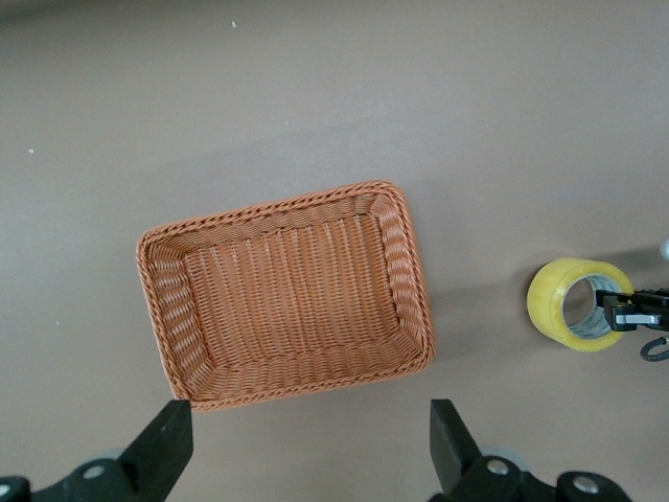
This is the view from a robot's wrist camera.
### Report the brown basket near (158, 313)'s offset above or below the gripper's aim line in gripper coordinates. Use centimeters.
4.0 cm down.

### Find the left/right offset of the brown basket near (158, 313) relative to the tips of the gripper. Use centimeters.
21.6 cm to the left.

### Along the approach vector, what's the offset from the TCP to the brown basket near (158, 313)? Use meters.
0.340 m.

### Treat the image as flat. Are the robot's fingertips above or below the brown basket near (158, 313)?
Below.

